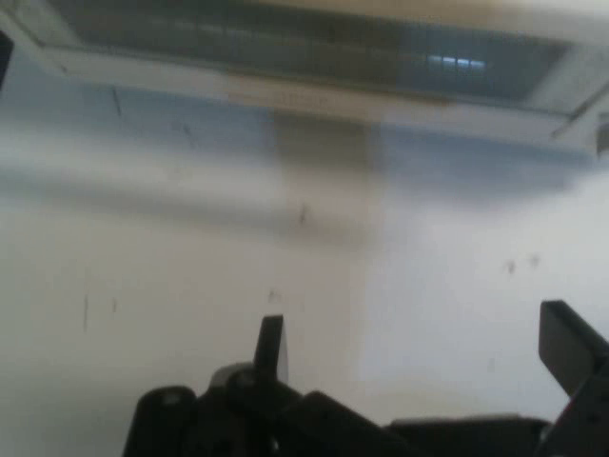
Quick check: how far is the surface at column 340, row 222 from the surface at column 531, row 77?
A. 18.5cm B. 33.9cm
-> A.
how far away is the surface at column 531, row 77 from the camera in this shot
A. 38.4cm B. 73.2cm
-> A.
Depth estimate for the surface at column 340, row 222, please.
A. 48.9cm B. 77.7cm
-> A.
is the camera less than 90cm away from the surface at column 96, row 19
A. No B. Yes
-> B.
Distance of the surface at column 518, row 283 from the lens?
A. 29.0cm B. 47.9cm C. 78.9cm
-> B.
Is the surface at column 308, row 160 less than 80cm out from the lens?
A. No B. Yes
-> B.
